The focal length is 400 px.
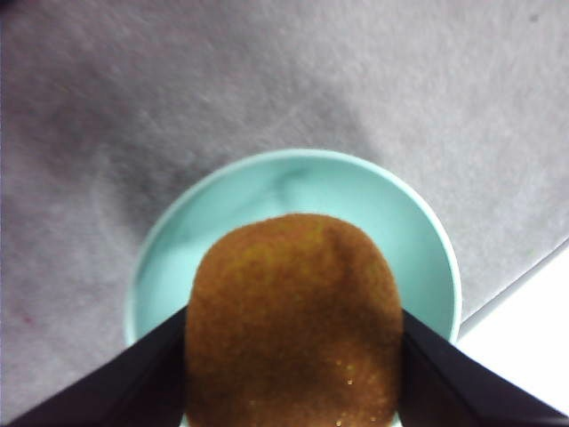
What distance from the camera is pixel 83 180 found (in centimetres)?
18.4

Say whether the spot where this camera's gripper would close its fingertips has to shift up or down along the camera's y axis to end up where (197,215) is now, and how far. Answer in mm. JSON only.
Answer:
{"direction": "up", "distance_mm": 29}

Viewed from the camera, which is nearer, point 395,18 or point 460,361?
point 460,361

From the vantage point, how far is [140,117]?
0.183m

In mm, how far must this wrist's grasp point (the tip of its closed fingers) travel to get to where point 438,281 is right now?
64

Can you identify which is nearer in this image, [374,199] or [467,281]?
[374,199]

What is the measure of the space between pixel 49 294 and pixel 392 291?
0.168m

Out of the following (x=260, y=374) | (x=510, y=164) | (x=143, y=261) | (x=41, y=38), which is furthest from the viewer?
(x=510, y=164)

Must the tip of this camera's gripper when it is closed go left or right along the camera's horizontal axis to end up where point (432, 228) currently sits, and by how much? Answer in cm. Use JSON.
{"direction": "right", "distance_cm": 5.1}

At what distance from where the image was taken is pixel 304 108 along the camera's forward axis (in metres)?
0.192

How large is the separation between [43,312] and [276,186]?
0.125 metres

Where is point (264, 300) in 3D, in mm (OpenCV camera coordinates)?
(-5, 18, 83)

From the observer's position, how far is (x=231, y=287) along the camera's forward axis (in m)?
0.085

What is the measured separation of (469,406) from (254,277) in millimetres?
46

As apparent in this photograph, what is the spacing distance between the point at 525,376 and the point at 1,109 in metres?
0.301

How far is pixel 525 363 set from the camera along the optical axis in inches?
9.11

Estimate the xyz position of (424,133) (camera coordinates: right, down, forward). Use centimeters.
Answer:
(6.7, -4.0, 20.3)

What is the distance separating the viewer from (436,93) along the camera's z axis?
201mm

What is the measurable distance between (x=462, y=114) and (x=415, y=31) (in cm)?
4.7

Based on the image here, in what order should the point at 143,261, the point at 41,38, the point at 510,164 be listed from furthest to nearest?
1. the point at 510,164
2. the point at 41,38
3. the point at 143,261

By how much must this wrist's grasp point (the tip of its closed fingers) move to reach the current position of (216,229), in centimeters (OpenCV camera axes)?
(-3.3, -2.3, 5.2)

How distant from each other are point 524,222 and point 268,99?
5.94 inches

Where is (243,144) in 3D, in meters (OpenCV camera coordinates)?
(-0.023, -0.033, 0.191)

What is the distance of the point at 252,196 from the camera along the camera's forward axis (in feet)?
0.563

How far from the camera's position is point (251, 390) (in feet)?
0.261

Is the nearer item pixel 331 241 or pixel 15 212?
pixel 331 241

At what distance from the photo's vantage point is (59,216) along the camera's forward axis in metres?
0.185
